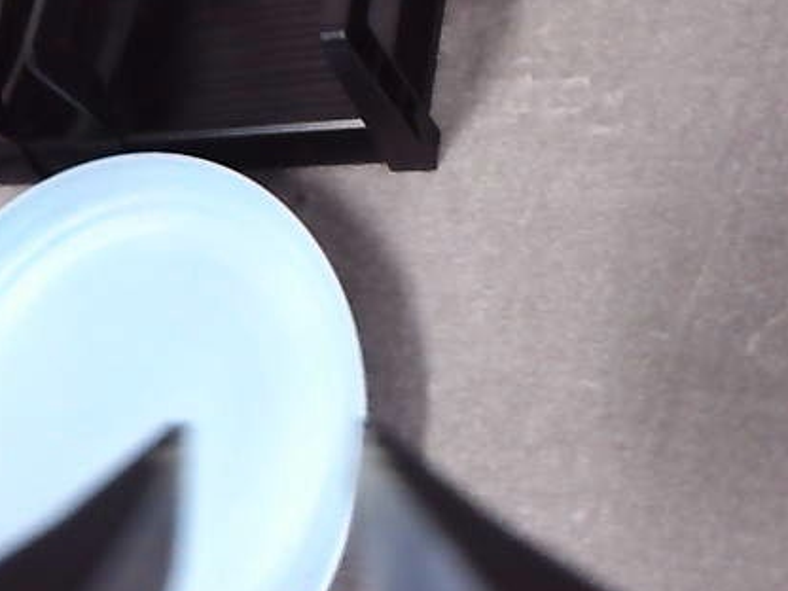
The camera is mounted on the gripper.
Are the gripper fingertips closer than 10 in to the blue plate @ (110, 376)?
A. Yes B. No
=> A. Yes
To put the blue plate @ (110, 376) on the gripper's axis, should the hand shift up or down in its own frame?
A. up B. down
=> B. down
